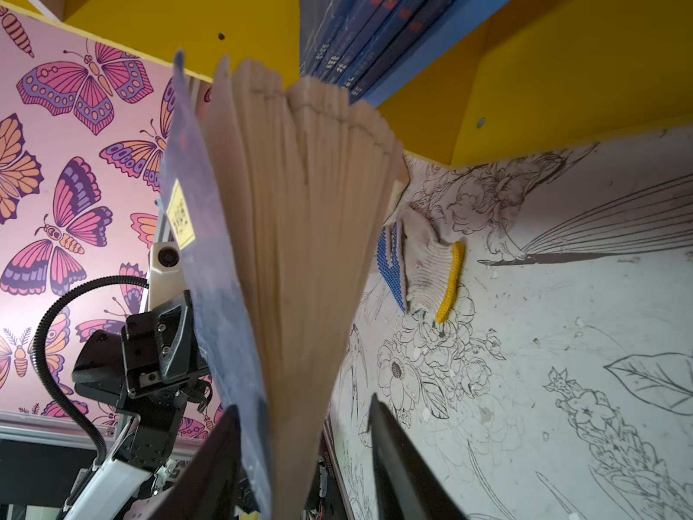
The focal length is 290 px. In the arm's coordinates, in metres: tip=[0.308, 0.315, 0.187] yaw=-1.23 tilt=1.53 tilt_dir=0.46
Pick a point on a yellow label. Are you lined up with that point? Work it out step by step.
Yellow label: pixel (182, 233)
Spot straight below the gripper: (685, 491)
Offset right in the picture ≈ 0.015 m, after correcting for the viewing angle (in raw pixels, the point is left of the landing spot)
Offset up in the picture ≈ 0.056 m
Picture right, in the arm's axes = (cos(yaw), sin(yaw)) = (cos(-1.23), sin(-1.23)) = (0.334, -0.942)
Picture up, in the arm's axes = (-sin(yaw), cos(yaw)) = (0.942, 0.334)
Move = offset right × picture right + offset up × picture up = 0.015 × (0.334, -0.942) + 0.056 × (0.942, 0.334) = (0.058, 0.005) m
Goal = tip + move = (0.308, 0.315) + (0.058, 0.005) = (0.366, 0.320) m
Distance to move = √(0.058² + 0.005²) = 0.058 m
Lined up (within 0.02 m)? 0.058 ≥ 0.02, so no
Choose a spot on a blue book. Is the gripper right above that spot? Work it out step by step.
Blue book: pixel (399, 18)
Spot straight below the gripper: (685, 491)
Offset right in the picture ≈ 0.115 m, after correcting for the viewing angle (in raw pixels, the point is left of the landing spot)
Offset up in the picture ≈ 0.135 m
Picture right, in the arm's axes = (cos(yaw), sin(yaw)) = (cos(-1.23), sin(-1.23)) = (0.334, -0.942)
Picture up, in the arm's axes = (-sin(yaw), cos(yaw)) = (0.942, 0.334)
Move = offset right × picture right + offset up × picture up = 0.115 × (0.334, -0.942) + 0.135 × (0.942, 0.334) = (0.166, -0.063) m
Goal = tip + move = (0.308, 0.315) + (0.166, -0.063) = (0.474, 0.252) m
Distance to move = √(0.166² + (-0.063)²) = 0.178 m
Lined up (within 0.02 m)? 0.178 ≥ 0.02, so no
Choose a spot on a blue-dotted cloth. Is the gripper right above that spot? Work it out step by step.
Blue-dotted cloth: pixel (390, 246)
Spot straight below the gripper: (685, 491)
Offset right in the picture ≈ -0.081 m
Offset up in the picture ≈ 0.297 m
Picture right, in the arm's axes = (cos(yaw), sin(yaw)) = (cos(-1.23), sin(-1.23)) = (0.334, -0.942)
Picture up, in the arm's axes = (-sin(yaw), cos(yaw)) = (0.942, 0.334)
Move = offset right × picture right + offset up × picture up = -0.081 × (0.334, -0.942) + 0.297 × (0.942, 0.334) = (0.253, 0.175) m
Goal = tip + move = (0.308, 0.315) + (0.253, 0.175) = (0.561, 0.490) m
Distance to move = √(0.253² + 0.175²) = 0.308 m
Lined up (within 0.02 m)? 0.308 ≥ 0.02, so no
